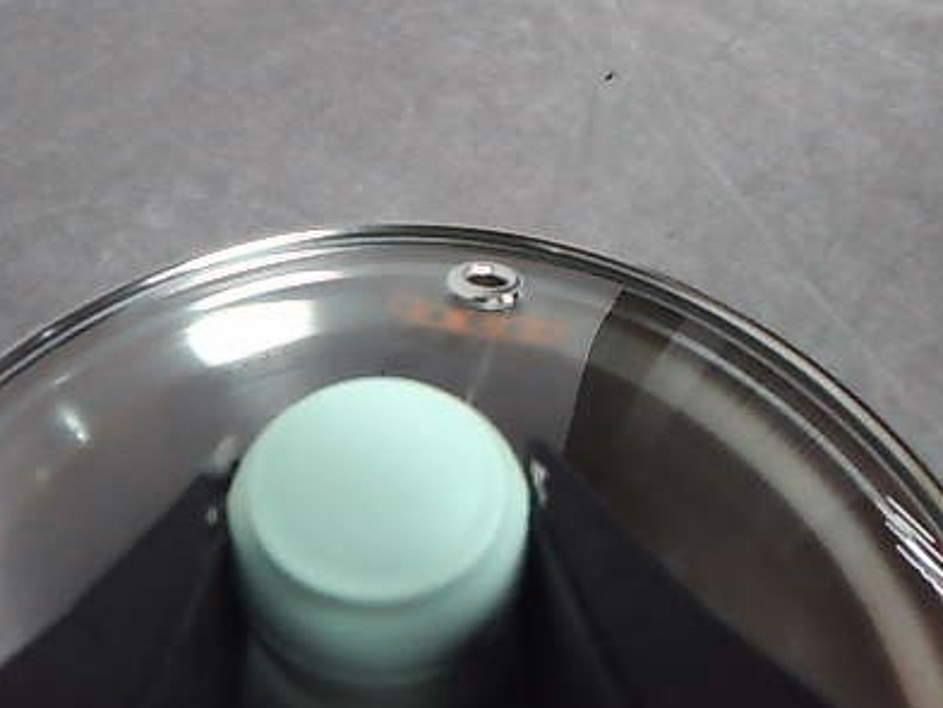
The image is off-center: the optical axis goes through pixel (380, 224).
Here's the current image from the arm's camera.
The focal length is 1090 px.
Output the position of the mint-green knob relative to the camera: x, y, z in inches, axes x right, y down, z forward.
[0.0, 1.0, 4.0]
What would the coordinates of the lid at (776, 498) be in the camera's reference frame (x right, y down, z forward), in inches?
[2.1, 1.5, 5.9]
